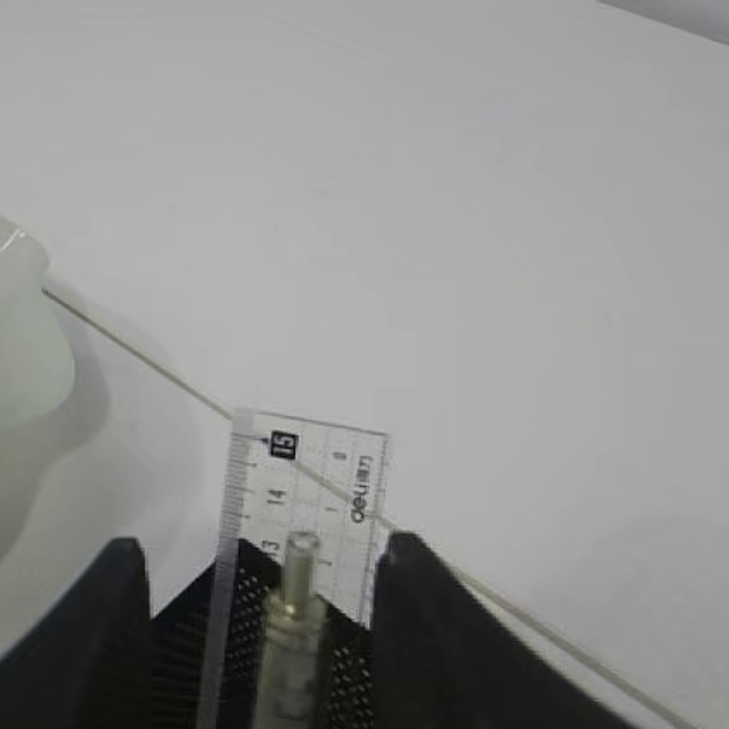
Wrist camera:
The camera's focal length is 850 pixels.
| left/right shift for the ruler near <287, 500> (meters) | right by 0.006 |
